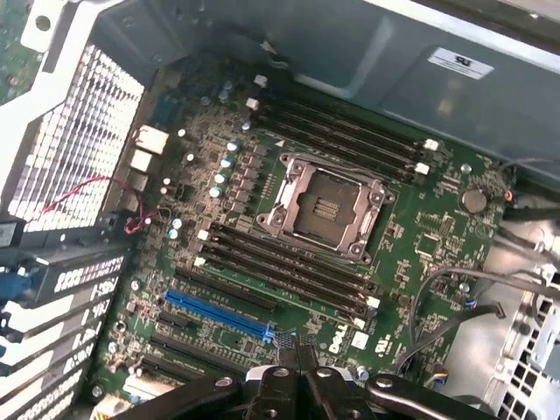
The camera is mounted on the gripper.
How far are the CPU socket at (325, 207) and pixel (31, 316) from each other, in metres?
0.217
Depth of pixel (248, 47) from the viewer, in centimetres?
26.2
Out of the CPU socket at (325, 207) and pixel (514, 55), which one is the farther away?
CPU socket at (325, 207)
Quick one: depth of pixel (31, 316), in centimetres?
19.7
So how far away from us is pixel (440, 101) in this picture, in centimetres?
23.6
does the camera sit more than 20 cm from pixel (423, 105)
yes
